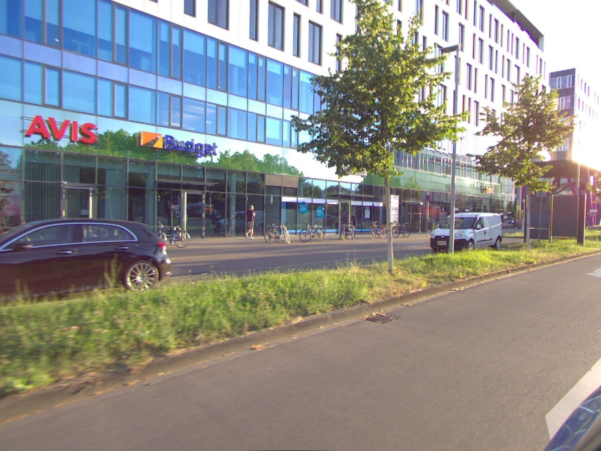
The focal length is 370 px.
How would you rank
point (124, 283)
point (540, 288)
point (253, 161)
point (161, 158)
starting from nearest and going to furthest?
point (124, 283), point (540, 288), point (161, 158), point (253, 161)

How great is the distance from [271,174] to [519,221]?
137 feet

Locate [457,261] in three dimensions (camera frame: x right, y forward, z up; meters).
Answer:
(4.57, 10.98, -0.99)

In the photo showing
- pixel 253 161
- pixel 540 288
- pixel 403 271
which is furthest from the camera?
pixel 253 161

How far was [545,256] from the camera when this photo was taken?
13.8m

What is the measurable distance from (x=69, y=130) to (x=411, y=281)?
15.4 m

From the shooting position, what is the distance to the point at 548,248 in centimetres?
1692

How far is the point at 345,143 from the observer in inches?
347

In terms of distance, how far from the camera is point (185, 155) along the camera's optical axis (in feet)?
63.6

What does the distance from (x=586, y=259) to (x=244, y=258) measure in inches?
504

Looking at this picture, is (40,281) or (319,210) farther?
(319,210)

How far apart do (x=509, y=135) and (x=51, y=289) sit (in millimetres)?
17007

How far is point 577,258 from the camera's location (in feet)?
49.0

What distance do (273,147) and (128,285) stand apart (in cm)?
1727

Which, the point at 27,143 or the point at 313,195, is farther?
the point at 313,195

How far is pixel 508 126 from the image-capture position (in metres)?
16.5

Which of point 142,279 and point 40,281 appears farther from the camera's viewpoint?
point 142,279

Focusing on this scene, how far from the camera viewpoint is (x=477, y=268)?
10242 mm

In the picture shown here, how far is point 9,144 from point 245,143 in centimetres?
1113

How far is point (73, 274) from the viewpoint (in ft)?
20.7

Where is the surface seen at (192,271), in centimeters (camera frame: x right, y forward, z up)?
(-302, 1031, -124)

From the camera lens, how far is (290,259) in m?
13.2

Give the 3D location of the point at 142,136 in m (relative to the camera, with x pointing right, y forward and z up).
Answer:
(-7.55, 17.54, 4.09)
